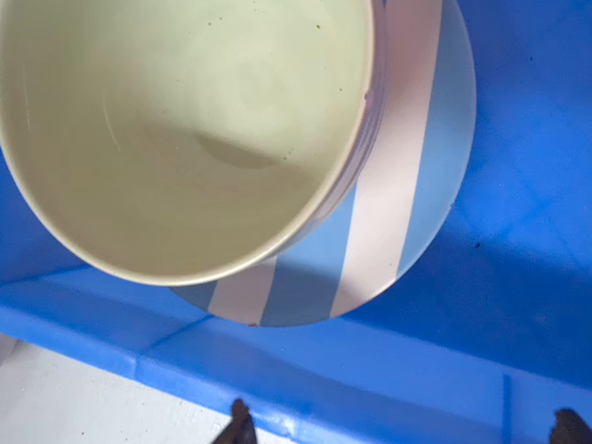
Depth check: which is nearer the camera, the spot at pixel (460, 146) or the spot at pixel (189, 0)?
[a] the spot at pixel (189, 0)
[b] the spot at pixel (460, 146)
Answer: b
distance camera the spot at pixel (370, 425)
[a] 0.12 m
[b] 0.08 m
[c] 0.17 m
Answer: c
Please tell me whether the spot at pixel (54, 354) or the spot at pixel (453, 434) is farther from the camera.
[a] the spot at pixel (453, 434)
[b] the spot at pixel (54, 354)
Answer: b
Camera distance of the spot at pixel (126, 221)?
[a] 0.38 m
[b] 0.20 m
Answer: b
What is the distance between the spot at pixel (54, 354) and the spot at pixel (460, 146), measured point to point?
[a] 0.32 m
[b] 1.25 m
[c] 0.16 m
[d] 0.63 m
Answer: a
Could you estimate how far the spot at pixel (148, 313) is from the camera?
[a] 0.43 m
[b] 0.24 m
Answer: b
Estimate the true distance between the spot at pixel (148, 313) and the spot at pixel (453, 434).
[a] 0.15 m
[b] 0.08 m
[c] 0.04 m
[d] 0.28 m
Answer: a
